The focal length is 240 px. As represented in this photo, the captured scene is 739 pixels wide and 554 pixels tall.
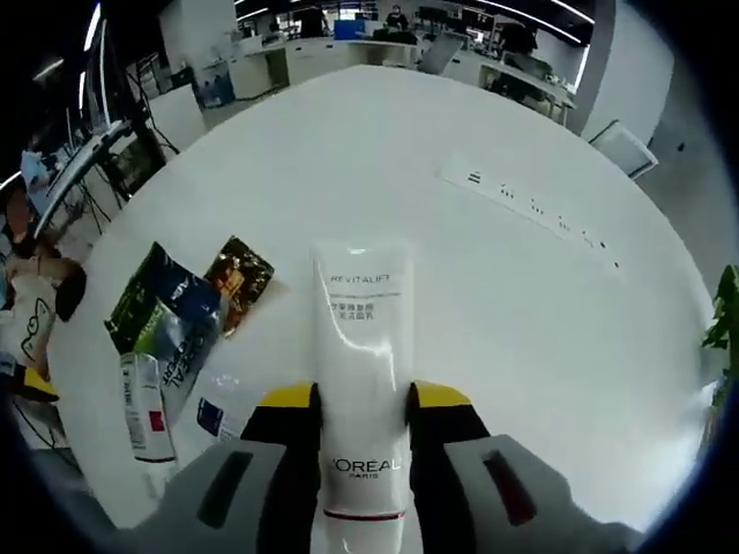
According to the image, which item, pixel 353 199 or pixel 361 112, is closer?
pixel 353 199

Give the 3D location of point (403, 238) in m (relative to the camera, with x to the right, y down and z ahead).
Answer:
(0.031, -0.033, 0.199)

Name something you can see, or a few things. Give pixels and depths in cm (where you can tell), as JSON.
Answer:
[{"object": "small white sachet", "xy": [223, 411], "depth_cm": 12.7}, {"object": "gold sachet", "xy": [240, 282], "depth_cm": 16.8}, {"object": "white round table", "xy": [497, 335], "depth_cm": 15.6}, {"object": "flat tube", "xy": [140, 402]}, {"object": "white power strip", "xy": [531, 210], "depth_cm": 22.4}]

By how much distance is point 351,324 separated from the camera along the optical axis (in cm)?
12.8

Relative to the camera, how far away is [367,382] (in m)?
0.117

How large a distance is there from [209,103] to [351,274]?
13.465ft

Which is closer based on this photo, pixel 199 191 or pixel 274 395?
pixel 274 395

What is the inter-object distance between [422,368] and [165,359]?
0.645 ft

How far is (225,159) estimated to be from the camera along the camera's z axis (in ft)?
0.921

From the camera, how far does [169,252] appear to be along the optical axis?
0.647ft

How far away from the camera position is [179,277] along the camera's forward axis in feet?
0.574

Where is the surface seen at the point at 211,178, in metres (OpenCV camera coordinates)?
(-0.205, -0.133, 0.258)

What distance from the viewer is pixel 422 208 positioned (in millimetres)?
218

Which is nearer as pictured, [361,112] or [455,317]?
[455,317]

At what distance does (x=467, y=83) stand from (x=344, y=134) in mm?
1878

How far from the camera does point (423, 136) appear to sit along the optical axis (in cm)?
29.4

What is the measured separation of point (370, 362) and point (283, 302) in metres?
0.084

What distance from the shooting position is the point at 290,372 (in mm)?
145
